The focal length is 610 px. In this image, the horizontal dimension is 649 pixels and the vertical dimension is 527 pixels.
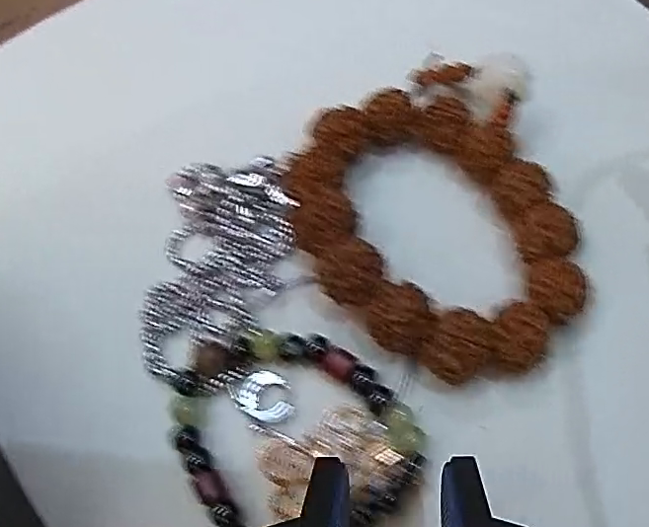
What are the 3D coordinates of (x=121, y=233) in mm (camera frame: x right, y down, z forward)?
(-63, -10, 182)

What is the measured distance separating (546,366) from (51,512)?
0.461 feet

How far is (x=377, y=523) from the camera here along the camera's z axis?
5.41 inches

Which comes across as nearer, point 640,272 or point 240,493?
point 240,493

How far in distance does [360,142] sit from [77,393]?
0.363 ft

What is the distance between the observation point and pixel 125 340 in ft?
0.542

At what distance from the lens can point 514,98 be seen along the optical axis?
7.00 inches

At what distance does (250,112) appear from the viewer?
203 millimetres

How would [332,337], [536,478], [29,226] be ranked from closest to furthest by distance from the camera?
[536,478] → [332,337] → [29,226]

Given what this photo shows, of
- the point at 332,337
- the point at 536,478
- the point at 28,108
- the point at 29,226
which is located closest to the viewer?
the point at 536,478

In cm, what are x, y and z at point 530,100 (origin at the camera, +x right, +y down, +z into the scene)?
(7.2, -5.9, 20.1)

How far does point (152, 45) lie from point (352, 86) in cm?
8.3

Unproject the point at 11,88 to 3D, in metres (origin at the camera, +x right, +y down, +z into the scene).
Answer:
(-0.129, -0.073, 0.219)

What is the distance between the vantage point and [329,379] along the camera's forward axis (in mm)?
158

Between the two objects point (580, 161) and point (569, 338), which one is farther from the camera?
point (580, 161)

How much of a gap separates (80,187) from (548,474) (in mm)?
168

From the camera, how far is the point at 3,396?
0.158m

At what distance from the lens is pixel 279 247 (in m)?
0.177

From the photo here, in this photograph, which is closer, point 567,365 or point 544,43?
point 567,365

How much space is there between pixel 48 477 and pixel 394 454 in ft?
0.307

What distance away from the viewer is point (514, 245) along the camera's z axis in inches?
6.85

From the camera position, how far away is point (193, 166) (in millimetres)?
193

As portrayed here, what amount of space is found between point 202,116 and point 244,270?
0.063 m
